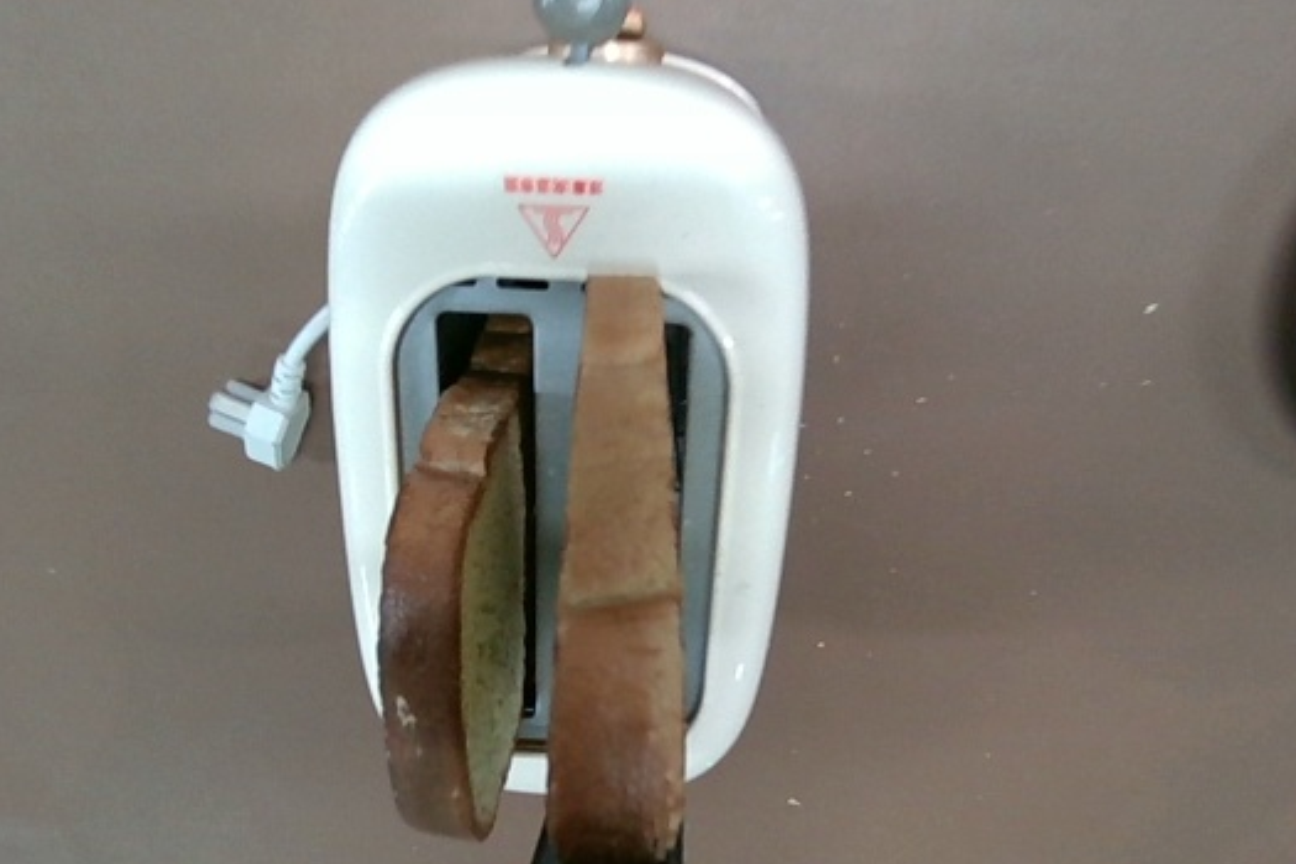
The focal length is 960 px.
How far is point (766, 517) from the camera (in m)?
0.274
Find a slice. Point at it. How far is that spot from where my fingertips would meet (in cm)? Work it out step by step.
Where the fingertips would meet: at (614, 843), depth: about 16.4 cm
Slice: at (455, 564), depth: about 20.1 cm
Forward = object depth - fingertip depth = 20.1 - 16.4 = 3.7 cm
Right of the fingertips: about -3.6 cm
Down from the fingertips: about -4.5 cm
Total distance = sqrt(forward^2 + right^2 + down^2) = sqrt(3.7^2 + (-3.6)^2 + (-4.5)^2) = 6.8 cm
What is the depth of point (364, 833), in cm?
53.2
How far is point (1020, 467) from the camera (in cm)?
44.0
